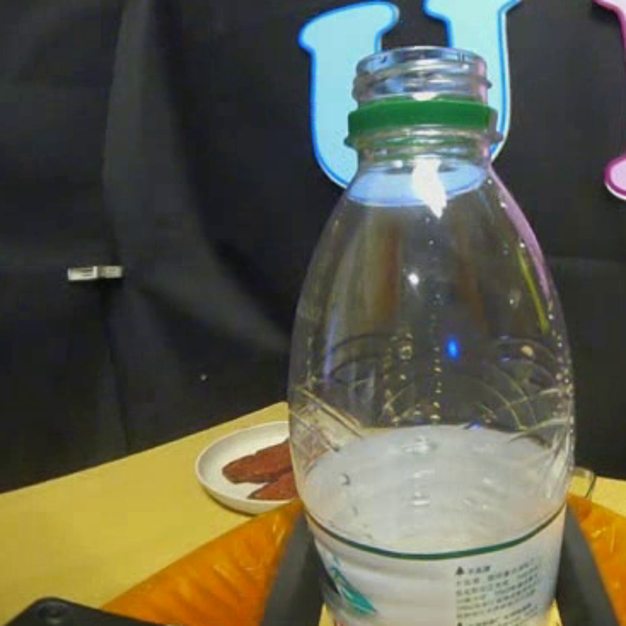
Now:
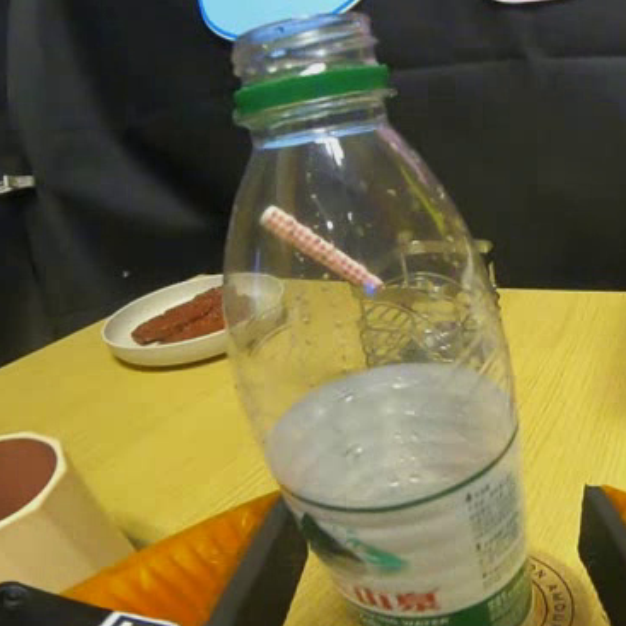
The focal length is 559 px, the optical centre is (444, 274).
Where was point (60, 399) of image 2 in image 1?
[137, 520]
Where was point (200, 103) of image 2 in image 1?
[305, 237]
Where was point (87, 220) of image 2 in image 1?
[174, 326]
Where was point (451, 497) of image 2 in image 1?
moved
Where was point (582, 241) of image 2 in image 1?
out of view
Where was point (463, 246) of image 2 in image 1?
moved
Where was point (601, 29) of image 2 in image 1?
out of view
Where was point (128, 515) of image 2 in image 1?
out of view
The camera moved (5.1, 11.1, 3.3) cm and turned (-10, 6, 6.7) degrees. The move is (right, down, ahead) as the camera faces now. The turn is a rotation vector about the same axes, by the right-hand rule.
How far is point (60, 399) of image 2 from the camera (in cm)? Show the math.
Match in image 1: (137, 520)
Lens distortion: too large to triangulate
Depth by eye ≈ 40.8 cm
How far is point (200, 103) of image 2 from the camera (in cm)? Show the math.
Match in image 1: (305, 237)
Lens distortion: too large to triangulate
Depth by eye ≈ 69.6 cm
